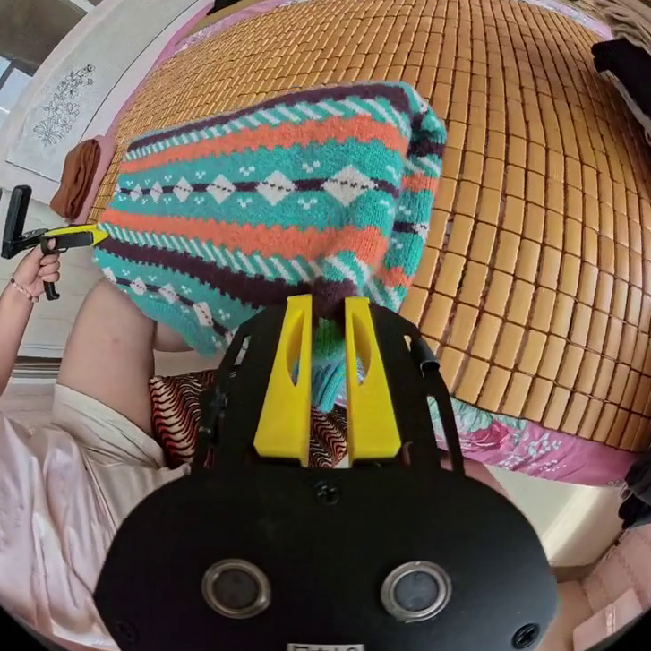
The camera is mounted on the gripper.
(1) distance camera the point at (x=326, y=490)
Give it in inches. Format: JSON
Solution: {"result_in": 2.0}
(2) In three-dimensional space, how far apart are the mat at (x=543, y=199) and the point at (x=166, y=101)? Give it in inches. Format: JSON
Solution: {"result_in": 37.8}
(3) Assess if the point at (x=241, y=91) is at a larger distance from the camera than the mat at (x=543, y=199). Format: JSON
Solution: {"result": true}
